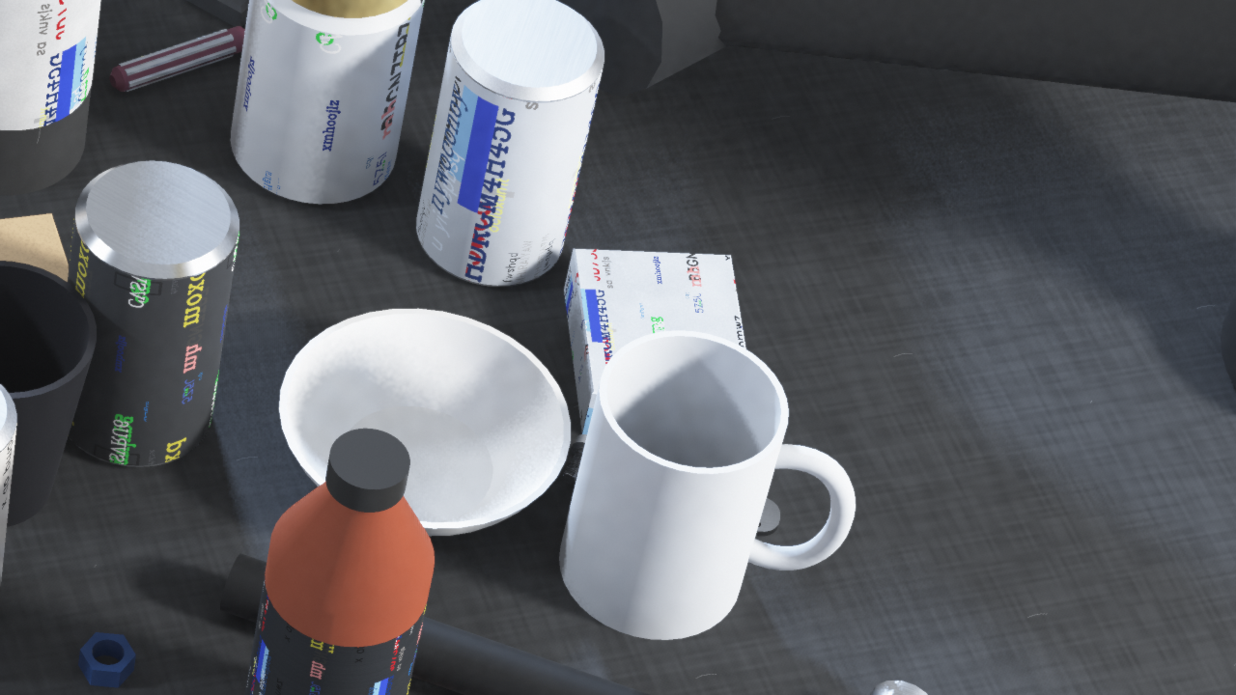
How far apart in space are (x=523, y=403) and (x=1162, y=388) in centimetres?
29.9

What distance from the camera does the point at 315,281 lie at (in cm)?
193.9

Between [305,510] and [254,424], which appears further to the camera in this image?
[254,424]

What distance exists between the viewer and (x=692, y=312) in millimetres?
1925

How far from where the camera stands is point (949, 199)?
6.694 ft

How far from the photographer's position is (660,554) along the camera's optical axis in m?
1.79

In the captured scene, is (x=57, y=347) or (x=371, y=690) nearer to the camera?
(x=371, y=690)

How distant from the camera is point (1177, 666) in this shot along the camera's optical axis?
1869mm

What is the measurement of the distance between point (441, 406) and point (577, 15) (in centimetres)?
17.7

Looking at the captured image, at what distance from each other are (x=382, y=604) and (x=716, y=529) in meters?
0.18

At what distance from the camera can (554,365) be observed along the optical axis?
75.93 inches

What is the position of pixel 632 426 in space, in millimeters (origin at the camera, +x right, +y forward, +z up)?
(6, 1841, -33)

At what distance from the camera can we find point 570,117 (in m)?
1.88

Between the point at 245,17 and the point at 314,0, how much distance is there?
6.34 inches

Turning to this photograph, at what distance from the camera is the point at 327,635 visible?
1.66 m

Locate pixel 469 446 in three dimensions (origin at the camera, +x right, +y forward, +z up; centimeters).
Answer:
(-6.3, 188.3, -4.2)

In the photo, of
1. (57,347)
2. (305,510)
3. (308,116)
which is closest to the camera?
(305,510)
